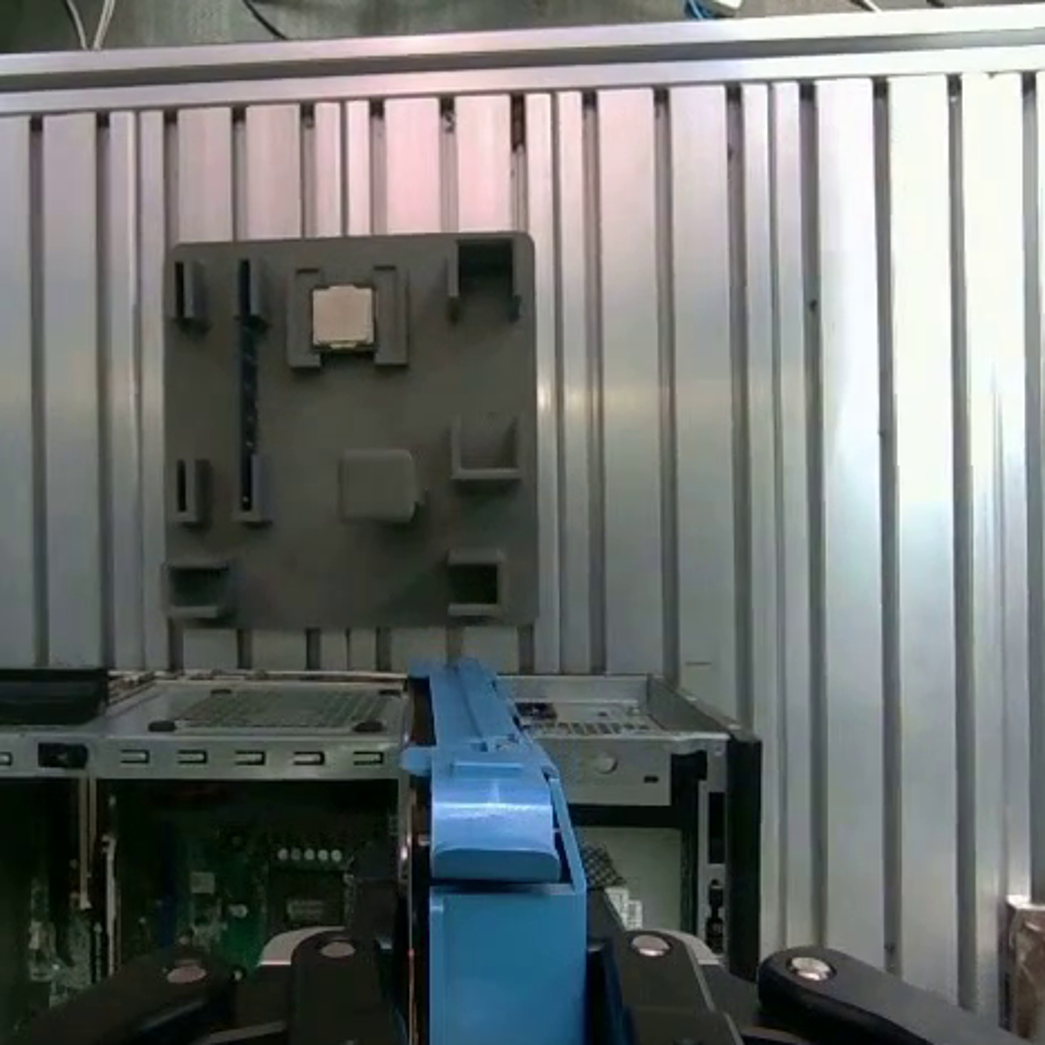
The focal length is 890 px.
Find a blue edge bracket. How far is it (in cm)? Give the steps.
Location: (506, 873)
Edge pixels: (433, 874), (580, 860)
Size in pixels = sqrt((580 - 433)**2 + (874 - 860)**2) = 148 px
Real size ~ 2.2 cm
Depth = focal length * real size / size in pixels = 890 * 2.2 / 148 = 13.2 cm
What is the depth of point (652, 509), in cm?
49.3
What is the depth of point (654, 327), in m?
0.494
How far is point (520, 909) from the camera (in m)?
0.122
